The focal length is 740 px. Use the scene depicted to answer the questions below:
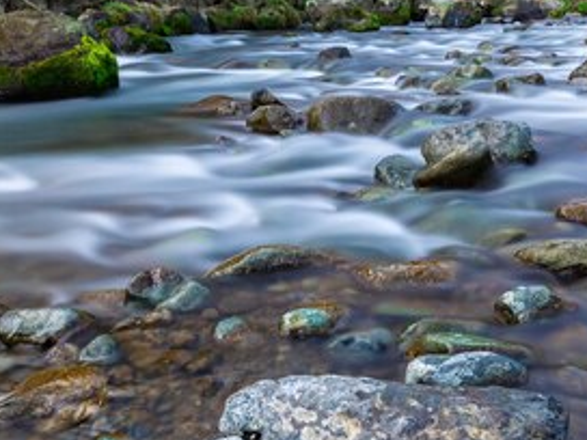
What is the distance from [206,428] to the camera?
1776 millimetres

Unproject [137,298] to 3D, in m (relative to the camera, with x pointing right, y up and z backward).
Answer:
(-0.53, -0.27, -2.52)

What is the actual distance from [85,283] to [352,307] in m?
1.03

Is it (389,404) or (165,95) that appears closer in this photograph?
(389,404)

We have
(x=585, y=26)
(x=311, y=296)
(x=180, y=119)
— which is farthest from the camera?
(x=585, y=26)

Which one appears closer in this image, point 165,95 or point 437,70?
point 165,95

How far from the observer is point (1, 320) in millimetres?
2307

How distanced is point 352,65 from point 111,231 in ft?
19.5

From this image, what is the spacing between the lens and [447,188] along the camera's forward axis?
3.70 meters

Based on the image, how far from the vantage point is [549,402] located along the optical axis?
1.54 meters

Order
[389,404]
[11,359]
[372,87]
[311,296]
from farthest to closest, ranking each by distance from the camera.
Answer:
[372,87]
[311,296]
[11,359]
[389,404]

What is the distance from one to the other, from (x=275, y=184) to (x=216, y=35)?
858cm

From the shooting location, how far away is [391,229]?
3.28m

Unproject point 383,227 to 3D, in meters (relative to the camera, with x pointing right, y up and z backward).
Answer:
(0.40, -0.03, -3.32)

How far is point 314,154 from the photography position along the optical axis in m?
4.70

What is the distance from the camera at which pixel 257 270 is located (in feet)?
8.97

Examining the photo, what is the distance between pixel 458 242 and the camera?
305 centimetres

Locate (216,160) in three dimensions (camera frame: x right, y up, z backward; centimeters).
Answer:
(-48, 37, -465)

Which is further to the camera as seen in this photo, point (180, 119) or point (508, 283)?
point (180, 119)

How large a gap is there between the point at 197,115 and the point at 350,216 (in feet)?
9.40

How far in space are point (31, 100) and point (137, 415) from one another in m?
5.14

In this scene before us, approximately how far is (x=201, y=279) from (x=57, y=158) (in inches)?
97.2

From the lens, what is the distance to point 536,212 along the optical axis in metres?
3.38
